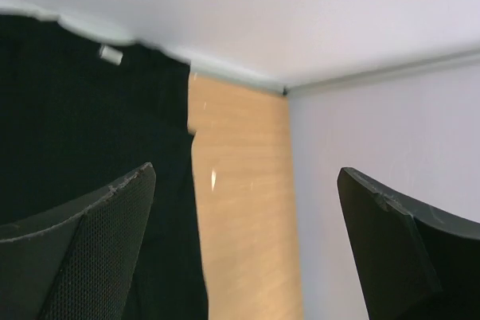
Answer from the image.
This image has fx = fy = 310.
fingertips to the small white neck label	13.9 in
sideways alignment to the black t-shirt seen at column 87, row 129	left 7.9 in
forward gap from fingertips along the tool axis to the black t-shirt	6.5 in
